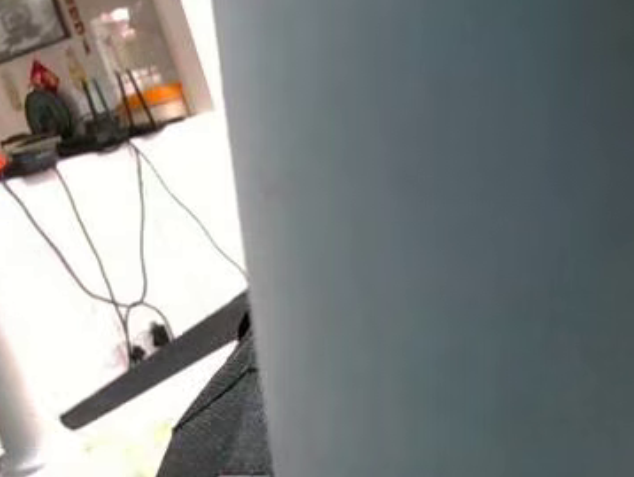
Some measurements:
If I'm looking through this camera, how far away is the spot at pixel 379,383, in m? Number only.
0.052
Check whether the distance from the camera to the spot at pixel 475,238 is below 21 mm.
Nope
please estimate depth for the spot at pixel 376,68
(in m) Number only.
0.042
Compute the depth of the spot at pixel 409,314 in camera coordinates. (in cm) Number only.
4.8
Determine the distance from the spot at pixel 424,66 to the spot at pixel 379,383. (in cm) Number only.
2.3
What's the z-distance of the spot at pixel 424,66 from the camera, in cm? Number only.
4.1
